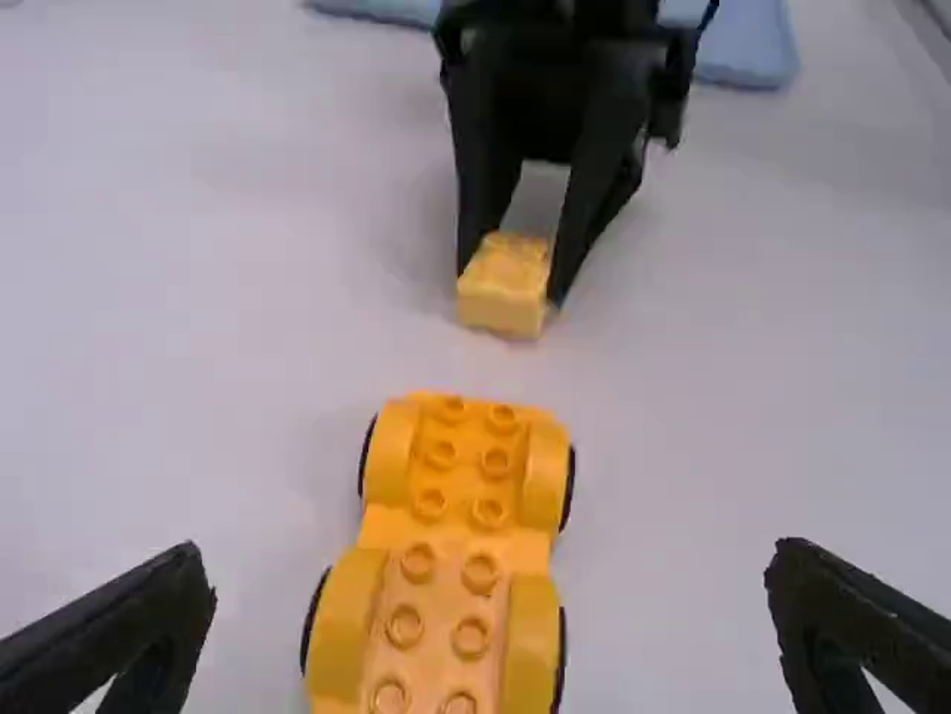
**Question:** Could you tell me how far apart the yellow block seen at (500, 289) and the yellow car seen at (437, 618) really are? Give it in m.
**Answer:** 0.119

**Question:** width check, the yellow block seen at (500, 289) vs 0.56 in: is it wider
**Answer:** Yes

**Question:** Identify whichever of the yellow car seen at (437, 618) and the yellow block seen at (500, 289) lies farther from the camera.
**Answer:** yellow block

